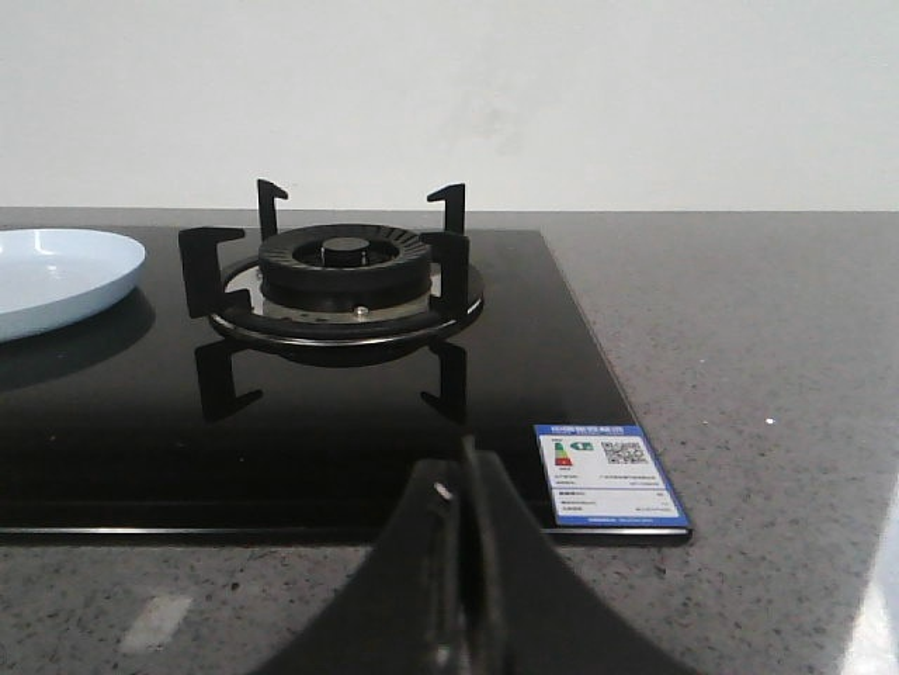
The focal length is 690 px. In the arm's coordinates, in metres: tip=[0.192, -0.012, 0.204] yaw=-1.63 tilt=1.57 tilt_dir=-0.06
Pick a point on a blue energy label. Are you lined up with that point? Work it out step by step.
Blue energy label: pixel (611, 474)
Going straight down, the gripper lands: below the picture
Error right in the picture ≈ 0.058 m
Error up in the picture ≈ 0.131 m
Picture right, in the arm's axes = (cos(yaw), sin(yaw)) = (cos(-1.63), sin(-1.63)) = (-0.059, -0.998)
Picture up, in the arm's axes = (-sin(yaw), cos(yaw)) = (0.998, -0.059)
Move = error right × picture right + error up × picture up = 0.058 × (-0.059, -0.998) + 0.131 × (0.998, -0.059) = (0.127, -0.066) m
New position = tip + move = (0.192, -0.012) + (0.127, -0.066) = (0.319, -0.078) m
Distance to move = √(0.127² + (-0.066)²) = 0.143 m
Lined up (within 0.02 m)? 0.143 ≥ 0.02, so no
